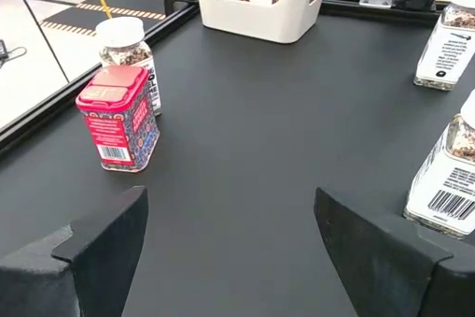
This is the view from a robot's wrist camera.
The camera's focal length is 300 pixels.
If the white lid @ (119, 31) and the white-lidded jar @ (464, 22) swapped places, which one would move rightward in the picture, the white-lidded jar or the white lid?

The white lid.

The arm must reach the white lid, starting from the white-lidded jar; which direction across the image is that, left or right?

Left.

Taking x to grow rightward, would the offset dx = x_centre - x_object for the pink-lidded box @ (113, 102) be positive or negative?

Positive.

If the camera had to dodge the pink-lidded box @ (113, 102), which way should it dodge, left or right?

Right.

